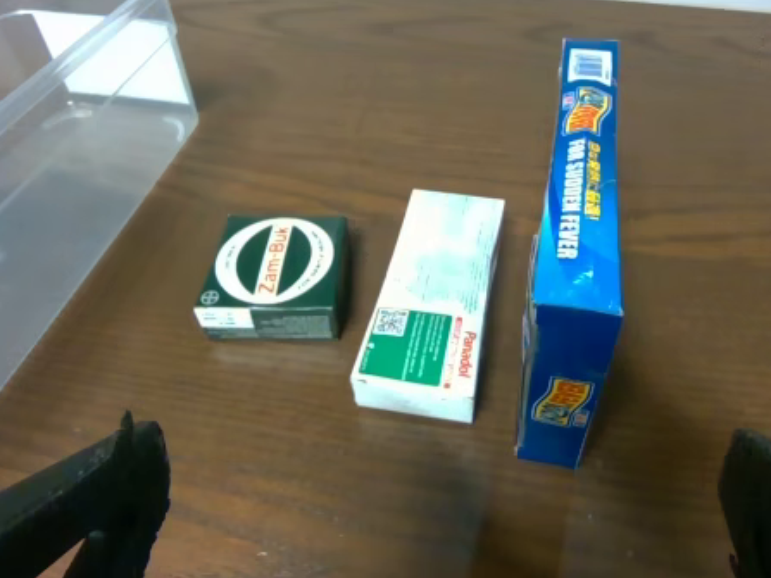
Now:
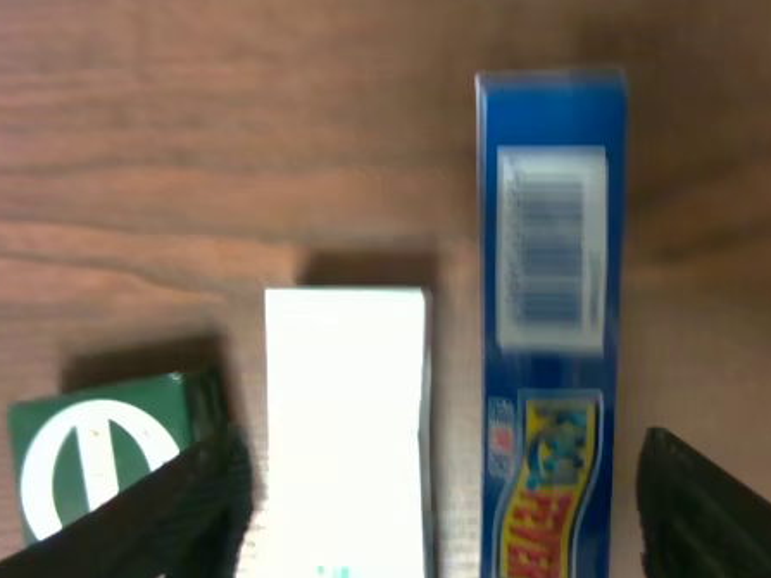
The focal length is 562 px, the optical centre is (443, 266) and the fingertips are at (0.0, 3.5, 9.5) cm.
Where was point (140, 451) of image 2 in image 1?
[307, 241]
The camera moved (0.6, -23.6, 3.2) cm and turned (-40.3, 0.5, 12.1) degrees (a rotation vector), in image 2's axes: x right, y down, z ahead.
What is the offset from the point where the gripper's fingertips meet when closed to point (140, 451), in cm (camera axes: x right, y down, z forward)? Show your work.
In image 1: (307, 241)
Lens distortion: small
Corrected for the turn = (307, 241) rotated by (40.3, -0.5, -12.1) degrees = (200, -203)
Shift in y = -203 − 451 = -654 px
Pixels from centre = -203 − 266 = -469 px
Depth = (focal length × move down − pixels from centre × move ahead) / shift = (562 × (-23.6) − (-469) × 3.2) / (-654) = (-13263.2 − (-1500.8)) / (-654) = -11762.4 / (-654) = 18.0 cm
Right of the camera = (x − centre x) × depth / focal length = (140 − 443) × 18.0 / 562 = -9.7 cm
Down from the camera = (y − centre y) × depth / focal length = (451 − 266) × 18.0 / 562 = 5.9 cm
Offset = (right, down, depth) − fingertips = (-9.7, 5.9, 18.0) − (0.0, 3.5, 9.5) = (-9.7, 2.4, 8.5) cm
Between the fingers? no
